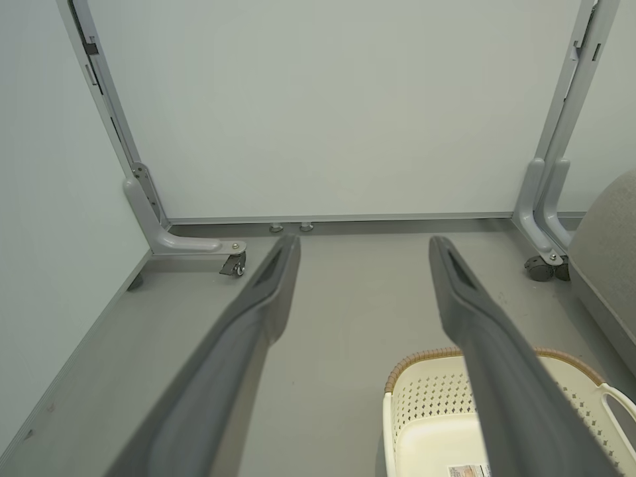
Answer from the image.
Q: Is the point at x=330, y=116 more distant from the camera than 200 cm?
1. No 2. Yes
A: 1
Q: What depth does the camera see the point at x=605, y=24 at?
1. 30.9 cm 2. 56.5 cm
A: 2
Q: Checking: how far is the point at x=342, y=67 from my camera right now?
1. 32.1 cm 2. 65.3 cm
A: 2
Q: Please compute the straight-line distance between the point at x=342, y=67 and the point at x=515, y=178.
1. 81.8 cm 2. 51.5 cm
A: 2
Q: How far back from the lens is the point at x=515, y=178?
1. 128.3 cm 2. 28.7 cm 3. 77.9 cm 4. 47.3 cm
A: 3
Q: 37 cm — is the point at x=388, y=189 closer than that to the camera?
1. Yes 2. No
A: 2
